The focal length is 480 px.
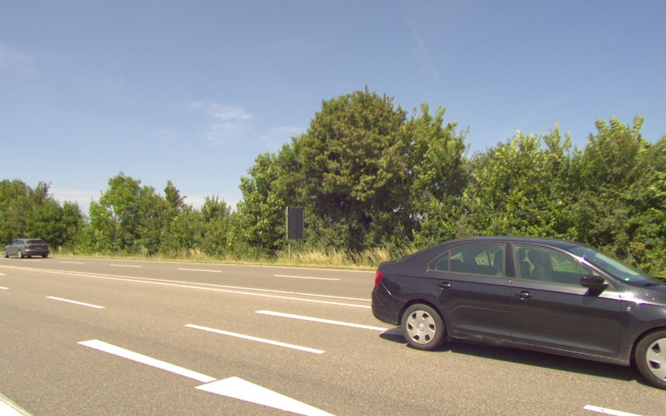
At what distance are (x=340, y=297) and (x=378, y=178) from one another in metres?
11.8

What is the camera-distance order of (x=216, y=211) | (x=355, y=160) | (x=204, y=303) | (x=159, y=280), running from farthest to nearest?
1. (x=216, y=211)
2. (x=355, y=160)
3. (x=159, y=280)
4. (x=204, y=303)

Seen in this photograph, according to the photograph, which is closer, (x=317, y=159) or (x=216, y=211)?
(x=317, y=159)

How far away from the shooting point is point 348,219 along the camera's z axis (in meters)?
25.7

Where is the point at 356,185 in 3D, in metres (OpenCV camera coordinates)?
(1.19, -1.12, 24.85)

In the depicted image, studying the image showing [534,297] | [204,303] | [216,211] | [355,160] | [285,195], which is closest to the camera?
[534,297]

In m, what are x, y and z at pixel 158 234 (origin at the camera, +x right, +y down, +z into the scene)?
(-13.83, 2.02, 37.03)

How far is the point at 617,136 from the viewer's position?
61.2 feet

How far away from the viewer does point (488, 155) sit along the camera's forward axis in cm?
2371

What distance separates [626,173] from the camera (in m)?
18.6

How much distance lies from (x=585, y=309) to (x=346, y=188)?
19158 millimetres

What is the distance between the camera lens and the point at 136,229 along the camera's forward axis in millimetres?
38623

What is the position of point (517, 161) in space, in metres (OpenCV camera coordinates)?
(8.03, -1.98, 21.38)

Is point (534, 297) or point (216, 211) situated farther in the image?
point (216, 211)

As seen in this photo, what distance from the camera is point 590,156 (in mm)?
20352

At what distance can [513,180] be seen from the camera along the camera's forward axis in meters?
21.2

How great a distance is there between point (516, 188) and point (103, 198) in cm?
3399

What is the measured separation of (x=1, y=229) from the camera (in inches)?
2110

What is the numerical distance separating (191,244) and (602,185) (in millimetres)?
26672

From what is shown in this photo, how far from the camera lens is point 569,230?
1871 cm

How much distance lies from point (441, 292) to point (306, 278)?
11.2 meters

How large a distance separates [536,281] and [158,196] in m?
39.6

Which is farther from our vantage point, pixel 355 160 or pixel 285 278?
pixel 355 160
